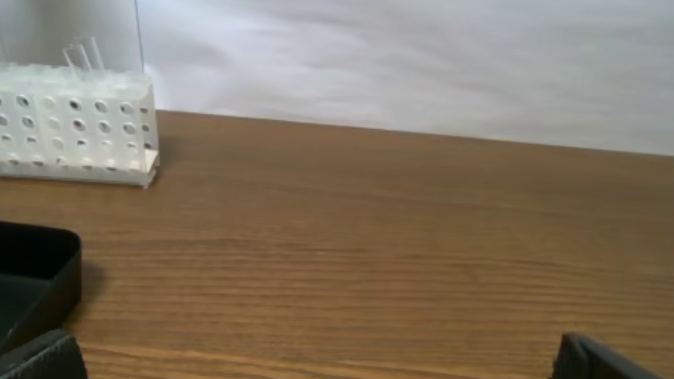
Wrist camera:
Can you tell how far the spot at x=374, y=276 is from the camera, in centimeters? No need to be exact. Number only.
38
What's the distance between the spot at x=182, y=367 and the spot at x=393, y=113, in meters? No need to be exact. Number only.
0.43
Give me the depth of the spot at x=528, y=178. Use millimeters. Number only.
564
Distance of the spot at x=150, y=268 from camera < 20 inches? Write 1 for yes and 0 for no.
1
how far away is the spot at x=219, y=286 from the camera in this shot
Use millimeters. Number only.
354
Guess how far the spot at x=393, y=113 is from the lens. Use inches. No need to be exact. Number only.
25
